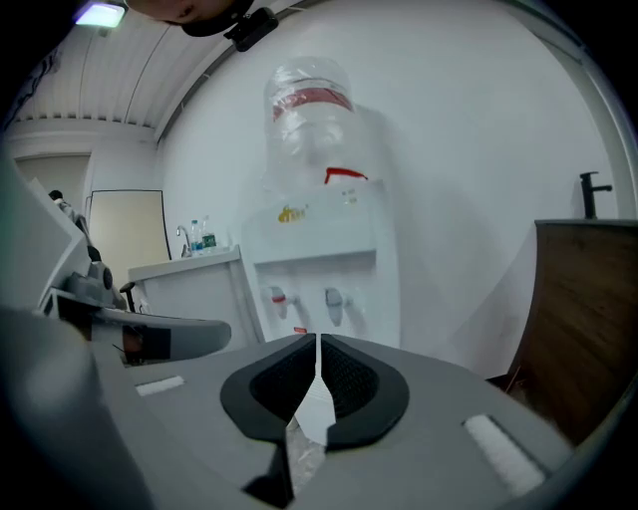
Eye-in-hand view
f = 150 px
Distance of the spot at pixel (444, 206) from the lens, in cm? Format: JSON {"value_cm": 35.9}
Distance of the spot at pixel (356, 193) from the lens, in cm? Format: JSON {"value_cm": 18.9}
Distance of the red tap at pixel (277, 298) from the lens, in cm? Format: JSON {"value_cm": 25.8}
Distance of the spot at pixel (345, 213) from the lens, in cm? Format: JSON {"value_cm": 20.0}
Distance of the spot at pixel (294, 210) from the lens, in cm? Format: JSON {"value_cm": 23.3}
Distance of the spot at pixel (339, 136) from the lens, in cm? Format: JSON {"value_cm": 25.6}
